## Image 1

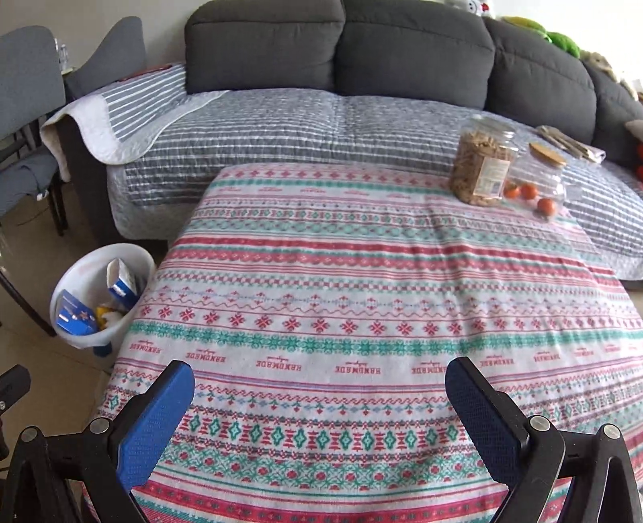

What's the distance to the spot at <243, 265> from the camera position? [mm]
~359 mm
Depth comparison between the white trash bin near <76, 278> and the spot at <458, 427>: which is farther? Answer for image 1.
the white trash bin near <76, 278>
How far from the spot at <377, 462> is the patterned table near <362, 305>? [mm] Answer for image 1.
~169 mm
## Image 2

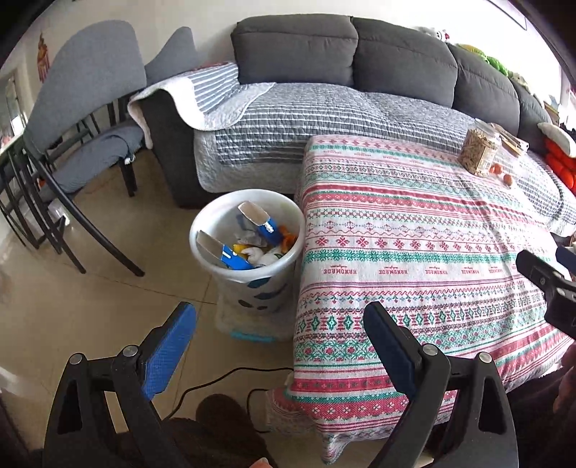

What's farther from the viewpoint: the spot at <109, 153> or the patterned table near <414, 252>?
the spot at <109, 153>
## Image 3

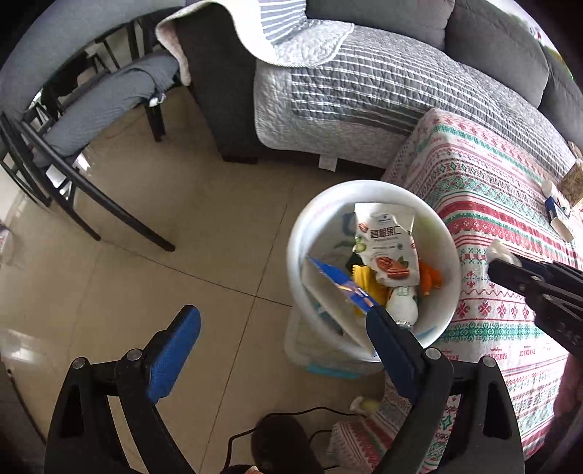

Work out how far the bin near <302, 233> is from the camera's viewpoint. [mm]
~225 mm
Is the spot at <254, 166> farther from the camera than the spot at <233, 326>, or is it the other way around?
the spot at <254, 166>
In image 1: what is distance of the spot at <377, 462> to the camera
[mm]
~190 mm
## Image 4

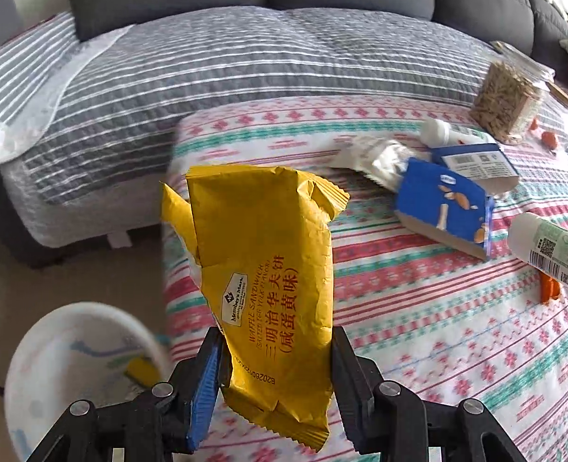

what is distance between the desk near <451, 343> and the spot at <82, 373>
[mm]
~397 mm
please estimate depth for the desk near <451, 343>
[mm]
~186 mm
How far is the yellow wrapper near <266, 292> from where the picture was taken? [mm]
~91 mm
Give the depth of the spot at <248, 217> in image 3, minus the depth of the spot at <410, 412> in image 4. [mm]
577 mm
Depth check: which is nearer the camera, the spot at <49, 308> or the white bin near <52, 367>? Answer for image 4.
the white bin near <52, 367>
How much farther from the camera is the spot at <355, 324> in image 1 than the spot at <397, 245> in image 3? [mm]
48 mm
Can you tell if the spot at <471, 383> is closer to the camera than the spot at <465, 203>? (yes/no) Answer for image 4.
yes
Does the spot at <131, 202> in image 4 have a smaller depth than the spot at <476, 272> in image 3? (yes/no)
no
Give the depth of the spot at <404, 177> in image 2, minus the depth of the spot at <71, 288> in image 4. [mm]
-137 mm
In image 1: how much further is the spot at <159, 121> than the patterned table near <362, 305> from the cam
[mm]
~308 mm
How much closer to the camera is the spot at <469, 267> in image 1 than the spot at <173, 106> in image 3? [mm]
647 mm
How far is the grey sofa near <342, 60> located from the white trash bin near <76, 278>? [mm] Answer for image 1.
~1101 mm
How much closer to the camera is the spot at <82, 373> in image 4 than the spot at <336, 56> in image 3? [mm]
72 mm
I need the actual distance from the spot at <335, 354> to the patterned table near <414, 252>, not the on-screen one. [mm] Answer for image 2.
~198 mm
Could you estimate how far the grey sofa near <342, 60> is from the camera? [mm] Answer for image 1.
~892 mm
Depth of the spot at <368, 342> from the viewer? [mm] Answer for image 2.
~218 mm
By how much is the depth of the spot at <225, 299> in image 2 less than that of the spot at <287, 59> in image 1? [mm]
384 mm
